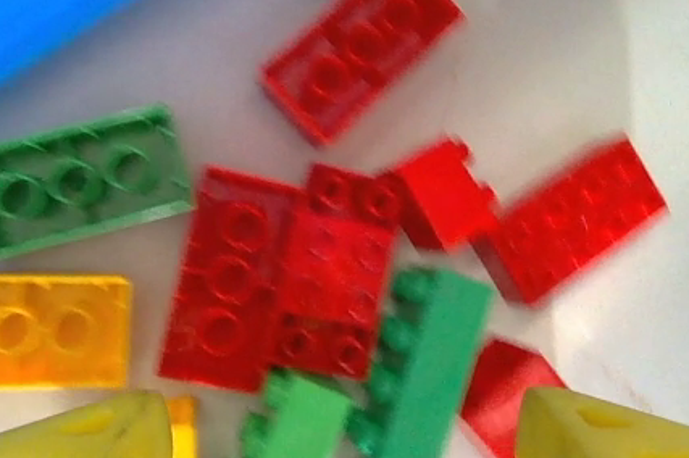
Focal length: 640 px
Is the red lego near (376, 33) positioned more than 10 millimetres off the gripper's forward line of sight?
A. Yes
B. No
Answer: A
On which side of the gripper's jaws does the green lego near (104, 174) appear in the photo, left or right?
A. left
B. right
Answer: A
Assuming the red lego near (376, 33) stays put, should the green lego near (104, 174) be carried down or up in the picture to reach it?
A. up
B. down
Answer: A
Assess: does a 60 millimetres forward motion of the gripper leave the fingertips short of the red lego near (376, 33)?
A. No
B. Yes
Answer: B
